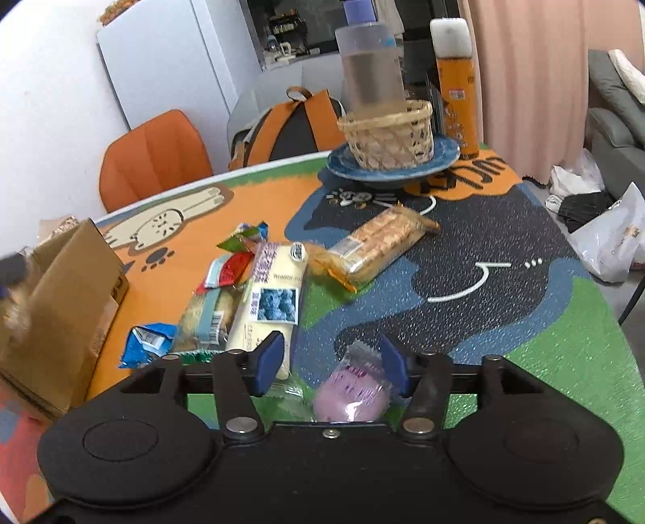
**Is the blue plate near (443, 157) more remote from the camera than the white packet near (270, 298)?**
Yes.

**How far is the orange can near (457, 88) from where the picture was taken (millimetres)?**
295 millimetres.

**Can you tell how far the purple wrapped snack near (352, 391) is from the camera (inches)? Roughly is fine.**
5 inches.

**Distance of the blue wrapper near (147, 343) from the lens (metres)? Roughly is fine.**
0.19 metres.

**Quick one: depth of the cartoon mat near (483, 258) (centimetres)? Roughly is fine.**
22 centimetres.

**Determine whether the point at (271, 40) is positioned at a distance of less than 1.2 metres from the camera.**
No.

